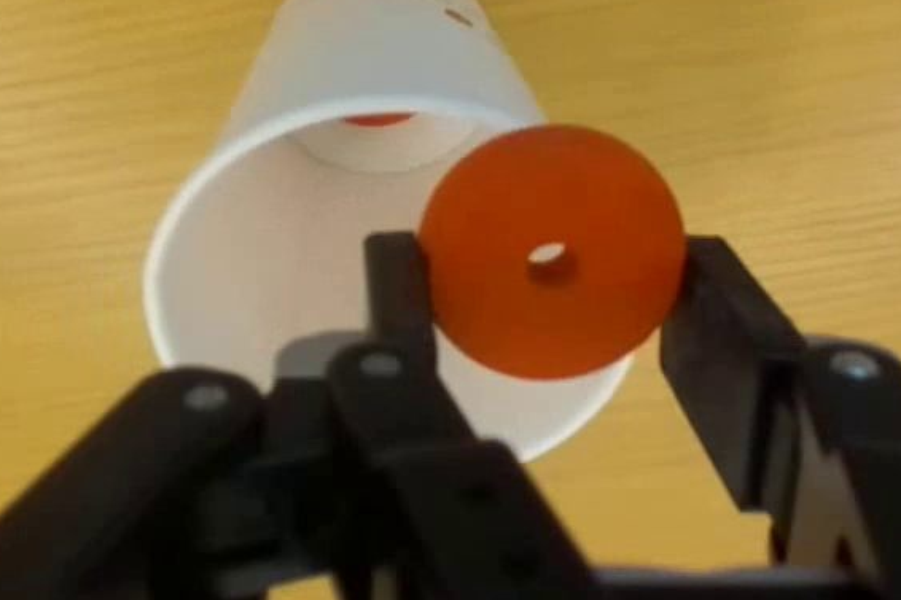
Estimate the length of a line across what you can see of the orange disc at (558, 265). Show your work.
Physical span ≈ 3.6 cm
Edge pixels: (530, 128), (581, 376)
Span in the image = √((581 - 530)² + (376 - 128)²) = 253 px
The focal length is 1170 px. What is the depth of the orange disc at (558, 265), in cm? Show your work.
Distance from the camera = focal length × physical span / span in the image = 1170 × 3.6 / 253 = 16.6 cm
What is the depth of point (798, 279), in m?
0.336
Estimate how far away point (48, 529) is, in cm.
9.8
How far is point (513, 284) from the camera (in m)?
0.162
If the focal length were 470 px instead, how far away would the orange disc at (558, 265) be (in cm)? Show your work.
Distance from the camera = focal length × physical span / span in the image = 470 × 3.6 / 253 = 6.7 cm
